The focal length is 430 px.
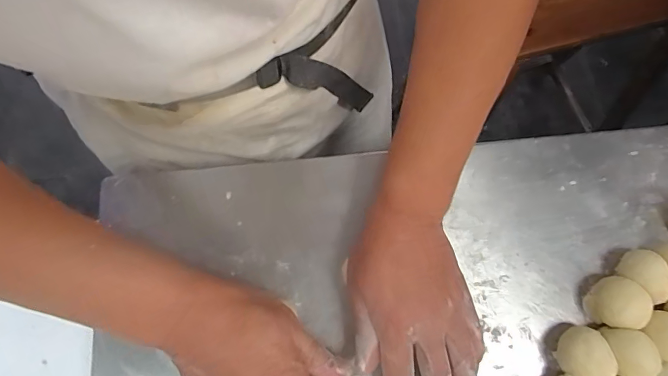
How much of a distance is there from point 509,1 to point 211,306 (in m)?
0.286

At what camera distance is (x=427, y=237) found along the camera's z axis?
32.9 centimetres

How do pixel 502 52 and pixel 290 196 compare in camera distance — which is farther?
pixel 290 196

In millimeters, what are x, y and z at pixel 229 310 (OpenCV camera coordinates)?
(-71, 84, 303)

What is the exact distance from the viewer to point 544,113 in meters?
1.319

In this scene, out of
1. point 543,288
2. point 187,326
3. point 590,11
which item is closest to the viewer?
point 187,326

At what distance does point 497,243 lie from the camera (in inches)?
15.11

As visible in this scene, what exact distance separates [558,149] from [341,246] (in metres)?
0.226

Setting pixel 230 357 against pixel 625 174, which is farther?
pixel 625 174

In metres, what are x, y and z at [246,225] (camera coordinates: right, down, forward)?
(-0.077, 0.034, 0.389)

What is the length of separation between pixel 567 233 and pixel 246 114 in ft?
1.011

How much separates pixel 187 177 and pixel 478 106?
258 mm

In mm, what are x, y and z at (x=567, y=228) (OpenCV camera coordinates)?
(214, 37, 389)

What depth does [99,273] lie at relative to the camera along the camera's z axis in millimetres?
285

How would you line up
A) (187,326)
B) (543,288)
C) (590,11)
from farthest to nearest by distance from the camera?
(590,11) > (543,288) > (187,326)

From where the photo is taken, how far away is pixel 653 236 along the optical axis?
1.230 ft

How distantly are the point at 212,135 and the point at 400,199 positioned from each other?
18.9 cm

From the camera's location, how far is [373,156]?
0.388 meters

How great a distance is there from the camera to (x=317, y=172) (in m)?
0.399

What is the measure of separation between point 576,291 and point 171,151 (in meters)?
0.400

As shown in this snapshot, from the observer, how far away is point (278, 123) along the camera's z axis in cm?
42.4

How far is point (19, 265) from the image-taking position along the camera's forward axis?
26.7 cm

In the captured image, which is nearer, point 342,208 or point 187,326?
point 187,326
